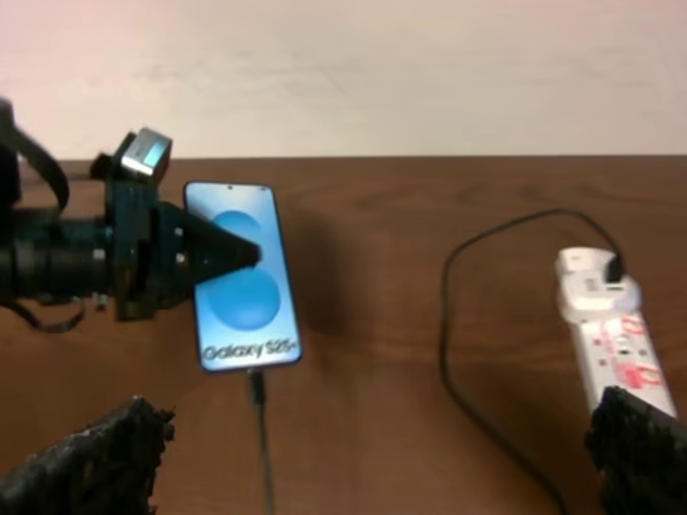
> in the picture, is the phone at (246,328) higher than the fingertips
yes
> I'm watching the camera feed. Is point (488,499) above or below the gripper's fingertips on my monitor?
below
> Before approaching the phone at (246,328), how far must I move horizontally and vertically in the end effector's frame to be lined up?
left by 8.5 cm and down by 11.3 cm
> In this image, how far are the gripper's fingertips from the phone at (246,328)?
26.4 cm
